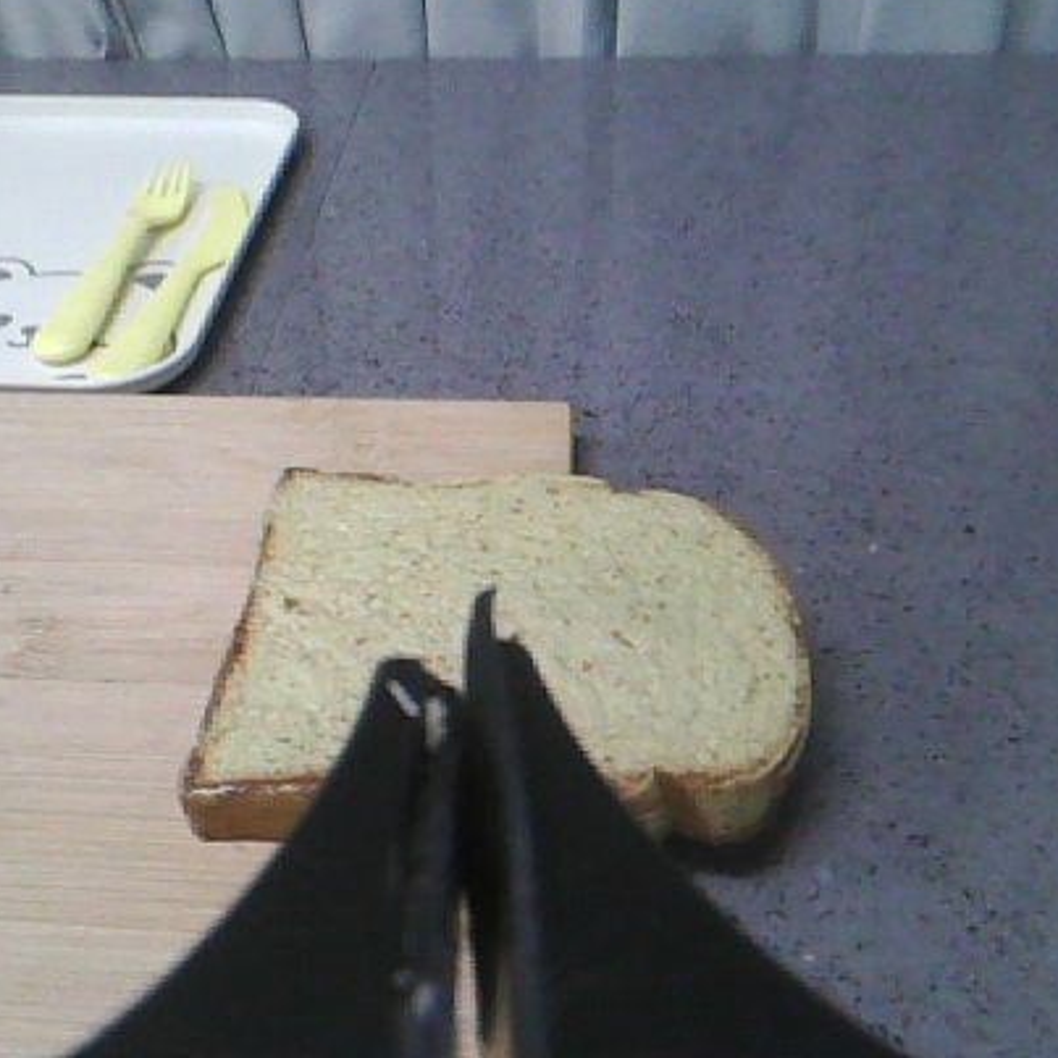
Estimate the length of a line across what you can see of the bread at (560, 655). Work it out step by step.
Physical span: about 14.1 cm
Edge pixels: (227, 654), (805, 657)
Span in pixels = sqrt((805 - 227)^2 + (657 - 654)^2) = 578 px
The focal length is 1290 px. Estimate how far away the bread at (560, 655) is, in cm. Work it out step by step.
Distance = focal length * physical span / span in pixels = 1290 * 14.1 / 578 = 31.5 cm
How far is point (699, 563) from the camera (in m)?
0.34
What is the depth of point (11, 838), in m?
0.30
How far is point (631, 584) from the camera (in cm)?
33.6
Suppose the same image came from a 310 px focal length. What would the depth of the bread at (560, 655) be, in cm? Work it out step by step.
Distance = focal length * physical span / span in pixels = 310 * 14.1 / 578 = 7.6 cm
